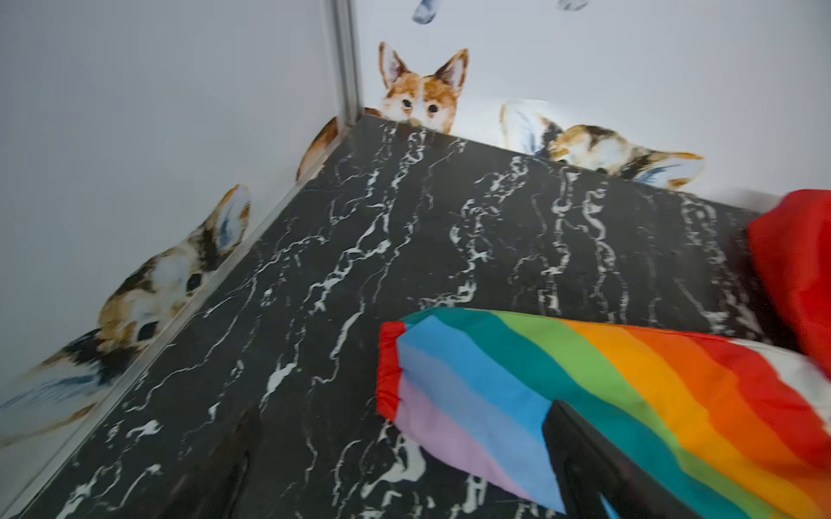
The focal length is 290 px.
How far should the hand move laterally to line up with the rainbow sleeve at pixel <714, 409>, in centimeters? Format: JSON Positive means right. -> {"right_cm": 24.6}
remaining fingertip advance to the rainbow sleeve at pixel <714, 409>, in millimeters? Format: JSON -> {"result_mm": 93}
